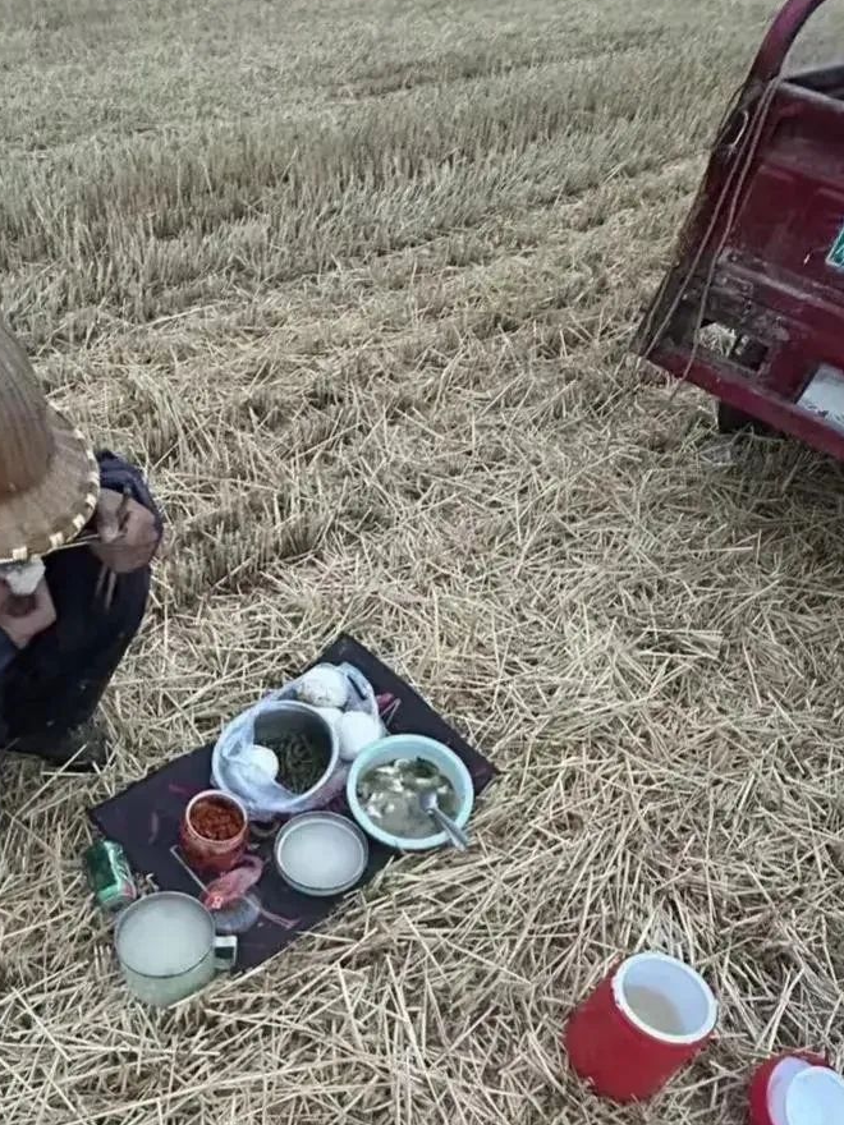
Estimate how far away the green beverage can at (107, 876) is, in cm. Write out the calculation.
Opposite edges: (96, 839), (122, 910)
Physical span ≈ 16.8 cm
Apparent span = sqrt((122 - 96)^2 + (910 - 839)^2) = 76 px
Focal length ≈ 1010 px
Depth = focal length * physical span / apparent span = 1010 * 16.8 / 76 = 223.3 cm
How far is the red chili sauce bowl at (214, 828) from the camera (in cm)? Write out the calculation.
Opposite edges: (212, 789), (212, 877)
Physical span ≈ 20.1 cm
Apparent span = 877 - 789 = 88 px
Depth = focal length * physical span / apparent span = 1010 * 20.1 / 88 = 230.7 cm
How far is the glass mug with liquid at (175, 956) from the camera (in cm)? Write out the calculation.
Opposite edges: (112, 946), (236, 946)
Physical span ≈ 26.3 cm
Apparent span = 236 - 112 = 124 px
Depth = focal length * physical span / apparent span = 1010 * 26.3 / 124 = 214.2 cm
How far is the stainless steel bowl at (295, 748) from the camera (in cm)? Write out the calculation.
Opposite edges: (270, 709), (316, 790)
Physical span ≈ 23.5 cm
Apparent span = sqrt((316 - 270)^2 + (790 - 709)^2) = 93 px
Depth = focal length * physical span / apparent span = 1010 * 23.5 / 93 = 255.2 cm
